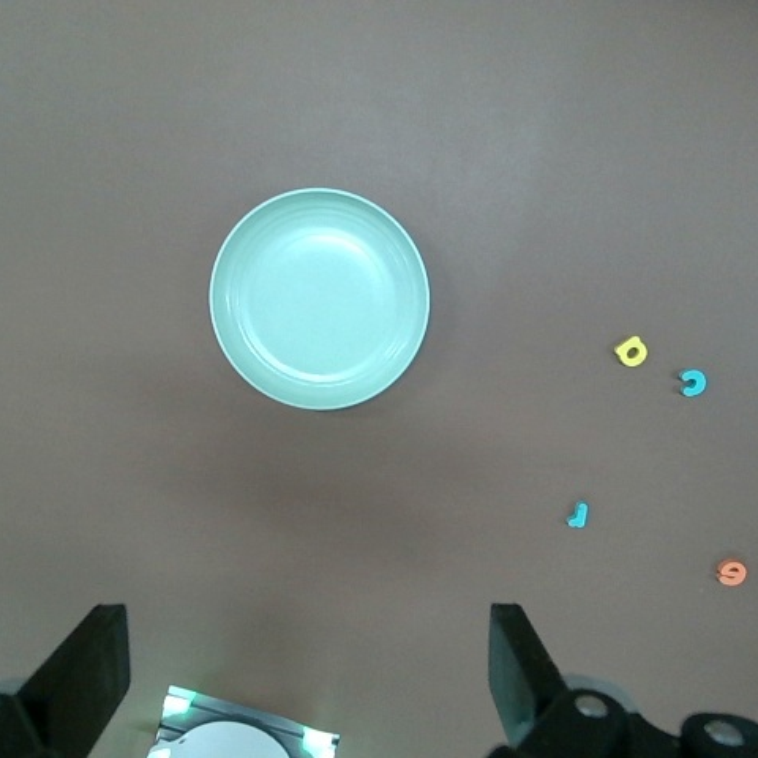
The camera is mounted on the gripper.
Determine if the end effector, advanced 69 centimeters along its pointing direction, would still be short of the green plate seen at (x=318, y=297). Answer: nope
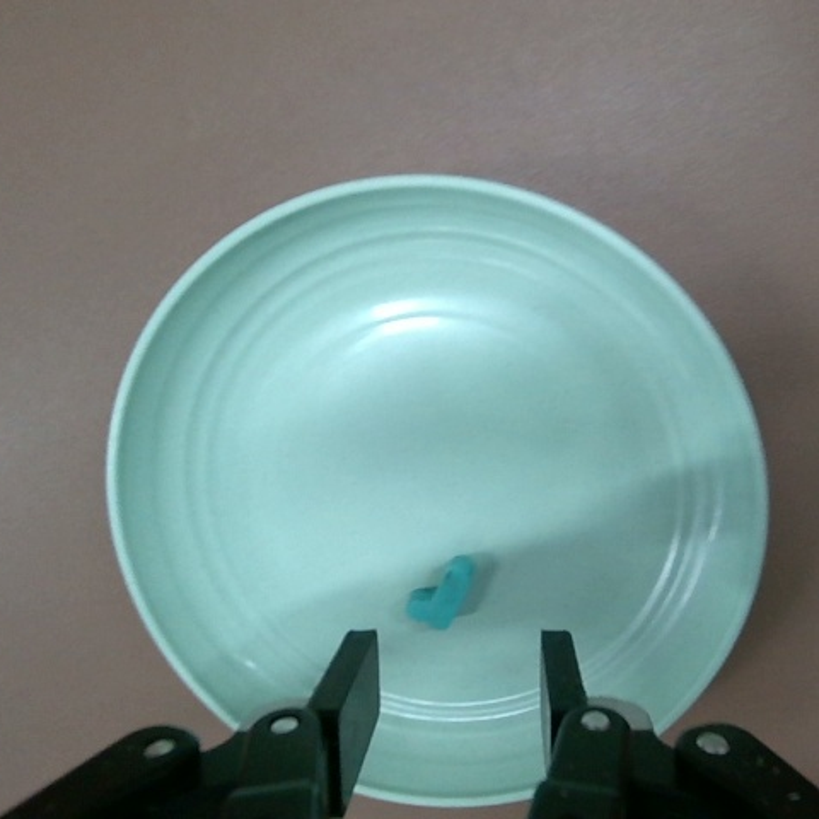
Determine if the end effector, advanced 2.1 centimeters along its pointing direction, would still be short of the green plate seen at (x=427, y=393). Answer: yep
